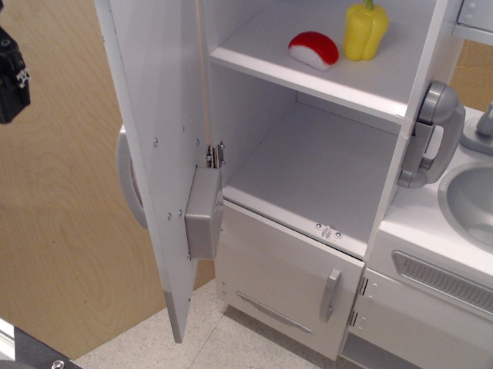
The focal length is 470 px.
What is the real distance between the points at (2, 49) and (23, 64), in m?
0.020
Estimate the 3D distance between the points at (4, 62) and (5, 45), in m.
0.015
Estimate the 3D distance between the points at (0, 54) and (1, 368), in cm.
19.1
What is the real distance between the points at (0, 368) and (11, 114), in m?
0.170
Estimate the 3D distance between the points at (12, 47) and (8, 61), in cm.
1.3
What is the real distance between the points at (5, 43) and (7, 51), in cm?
0.7
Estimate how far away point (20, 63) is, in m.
0.307
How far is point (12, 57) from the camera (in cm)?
29.6
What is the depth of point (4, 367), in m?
0.257
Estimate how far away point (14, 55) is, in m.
0.297
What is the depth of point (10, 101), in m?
0.331
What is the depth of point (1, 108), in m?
0.323
